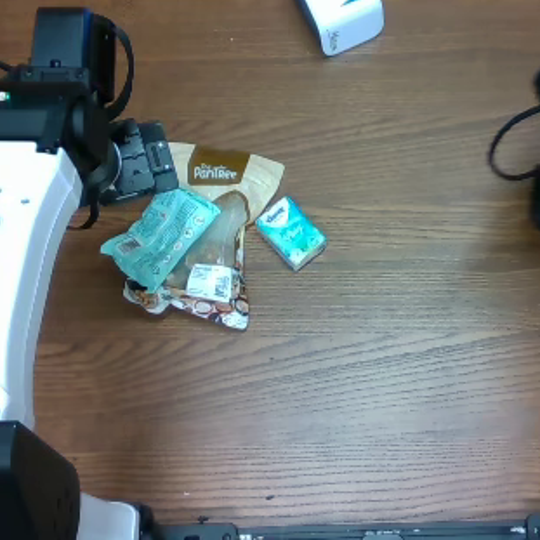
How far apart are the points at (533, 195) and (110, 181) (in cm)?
43.2
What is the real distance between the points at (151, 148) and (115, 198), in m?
0.061
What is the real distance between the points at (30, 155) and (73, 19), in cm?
13.9
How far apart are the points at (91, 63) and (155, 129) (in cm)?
13.9
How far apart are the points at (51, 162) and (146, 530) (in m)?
0.371
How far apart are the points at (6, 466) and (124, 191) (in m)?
0.335
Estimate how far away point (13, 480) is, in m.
0.398
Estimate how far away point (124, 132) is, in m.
0.699
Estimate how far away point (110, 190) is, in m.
0.683
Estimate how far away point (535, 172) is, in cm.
85.0
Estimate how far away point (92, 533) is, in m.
0.589
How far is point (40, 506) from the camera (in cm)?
43.1
